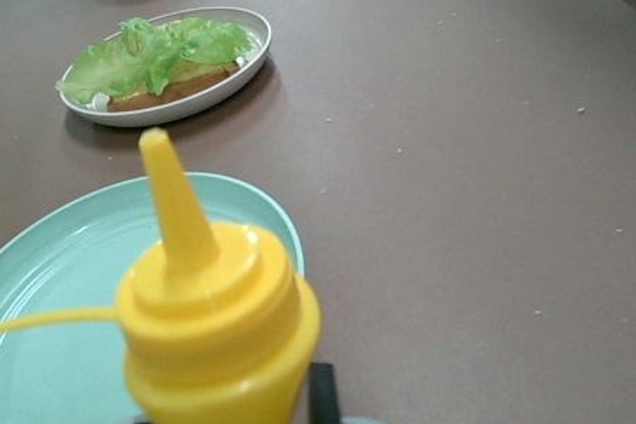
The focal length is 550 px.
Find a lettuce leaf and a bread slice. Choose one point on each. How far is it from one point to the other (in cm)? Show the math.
Lettuce leaf: at (140, 59), depth ≈ 48.2 cm
Bread slice: at (200, 76), depth ≈ 46.9 cm
Gap across the image ≈ 5.8 cm
Depth gap = 48.2 - 46.9 = 1.3 cm
Total distance = √(gap across the image² + depth gap²) = √(5.8² + 1.3²) = 5.9 cm
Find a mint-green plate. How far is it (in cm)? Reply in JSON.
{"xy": [44, 380], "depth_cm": 27.7}
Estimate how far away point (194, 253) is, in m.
0.101
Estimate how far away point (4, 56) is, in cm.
66.3
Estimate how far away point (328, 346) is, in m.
0.268
